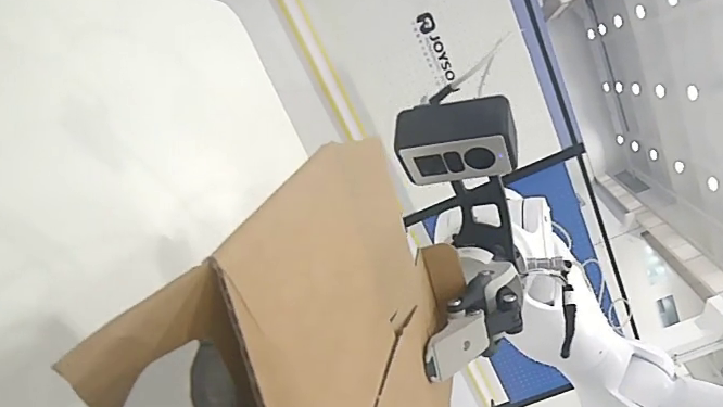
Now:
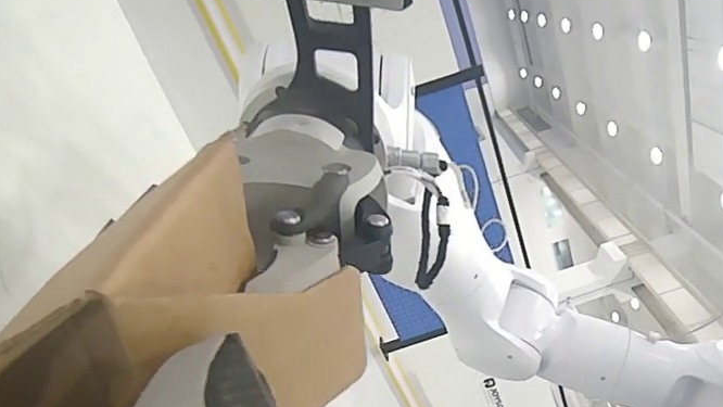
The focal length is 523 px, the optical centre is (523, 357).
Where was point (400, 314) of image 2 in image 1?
[510, 376]
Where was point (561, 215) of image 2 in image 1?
[664, 272]
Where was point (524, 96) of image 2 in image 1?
[622, 160]
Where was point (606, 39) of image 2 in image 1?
[702, 99]
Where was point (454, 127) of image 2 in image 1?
[557, 198]
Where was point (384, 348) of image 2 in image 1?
out of view
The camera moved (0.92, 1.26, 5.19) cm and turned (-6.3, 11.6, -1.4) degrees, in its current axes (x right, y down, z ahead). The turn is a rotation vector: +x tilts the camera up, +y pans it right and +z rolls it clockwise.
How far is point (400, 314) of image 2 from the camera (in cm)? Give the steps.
Same point in image 1: (510, 376)
Lens distortion: small
Without the rotation = (510, 376) rotated by (6.3, -11.6, 1.4) degrees = (402, 316)
Shift in x = 402 - 400 = 2 px, too small to triangulate
Depth by eye ≈ 353.2 cm
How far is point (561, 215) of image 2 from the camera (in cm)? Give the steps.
Same point in image 1: (664, 272)
Lens distortion: small
Without the rotation = (664, 272) rotated by (6.3, -11.6, 1.4) degrees = (559, 218)
Shift in y = 218 - 215 = 3 px, too small to triangulate
Depth by eye ≈ 608.0 cm
